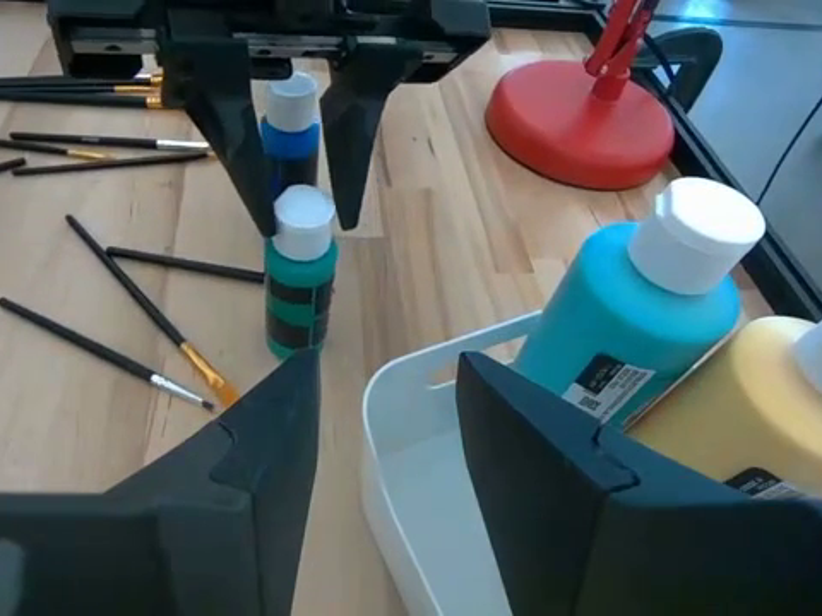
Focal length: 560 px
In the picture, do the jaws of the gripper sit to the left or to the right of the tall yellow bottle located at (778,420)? left
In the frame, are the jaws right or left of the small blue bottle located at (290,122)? right
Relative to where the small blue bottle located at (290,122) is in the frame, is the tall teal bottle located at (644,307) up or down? down
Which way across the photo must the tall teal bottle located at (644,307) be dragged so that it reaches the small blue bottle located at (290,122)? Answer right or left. left
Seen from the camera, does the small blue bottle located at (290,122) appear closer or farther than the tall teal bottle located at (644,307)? farther
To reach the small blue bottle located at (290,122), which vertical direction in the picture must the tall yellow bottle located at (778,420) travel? up
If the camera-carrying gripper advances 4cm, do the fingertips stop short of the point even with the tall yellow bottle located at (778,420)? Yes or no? no
